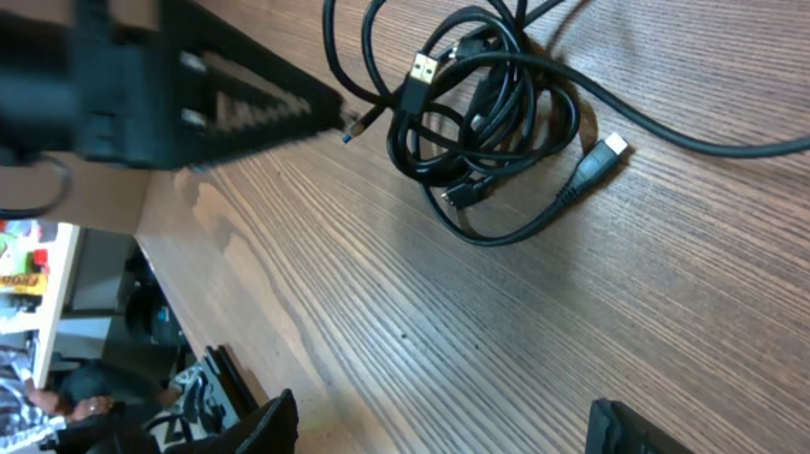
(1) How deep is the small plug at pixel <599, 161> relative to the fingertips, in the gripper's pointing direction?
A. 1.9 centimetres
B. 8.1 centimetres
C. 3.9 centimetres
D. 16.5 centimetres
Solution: D
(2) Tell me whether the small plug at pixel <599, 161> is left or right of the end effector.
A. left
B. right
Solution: B
